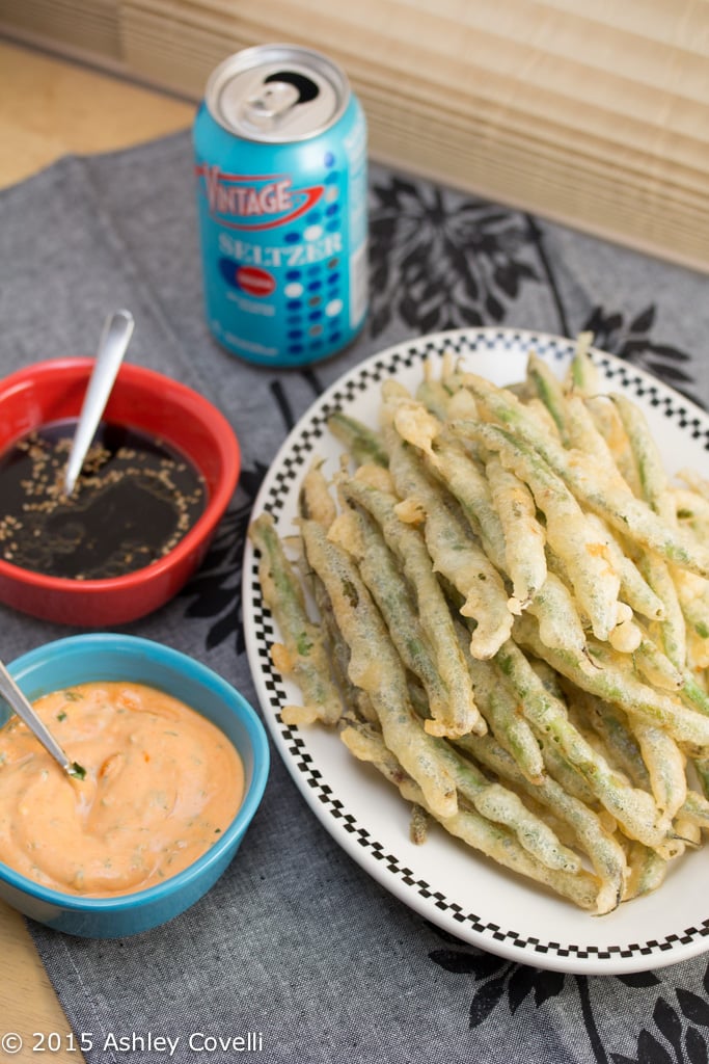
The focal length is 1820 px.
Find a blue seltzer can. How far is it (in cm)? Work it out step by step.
Location: (282, 205)
Edges: (276, 45), (290, 364)
Apparent size = √((290 - 276)² + (364 - 45)²) = 319 px
Actual size ≈ 11.8 cm
Depth = focal length × actual size / apparent size = 1820 × 11.8 / 319 = 67.3 cm
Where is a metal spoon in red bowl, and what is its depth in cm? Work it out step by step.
Location: (98, 390)
Edges: (65, 494), (124, 311)
Apparent size = √((124 - 65)² + (494 - 311)²) = 192 px
Actual size ≈ 7.1 cm
Depth = focal length × actual size / apparent size = 1820 × 7.1 / 192 = 67.3 cm
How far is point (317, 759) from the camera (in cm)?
59.7
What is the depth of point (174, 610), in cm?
66.8
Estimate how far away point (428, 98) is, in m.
0.803
